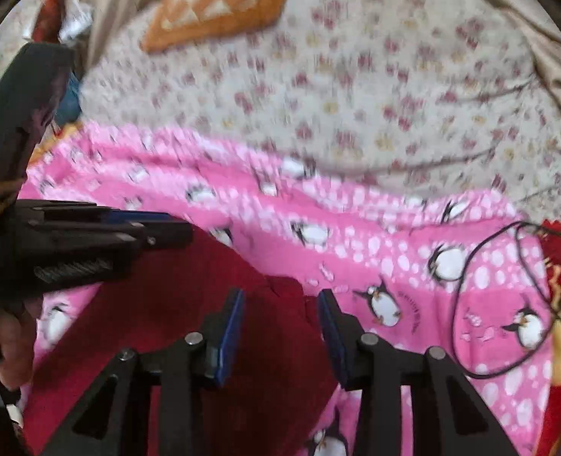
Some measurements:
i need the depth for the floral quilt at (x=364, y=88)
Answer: around 30.0 centimetres
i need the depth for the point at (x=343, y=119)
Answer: around 31.0 centimetres
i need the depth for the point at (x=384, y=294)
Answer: around 19.7 centimetres
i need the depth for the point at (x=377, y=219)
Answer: around 28.6 centimetres
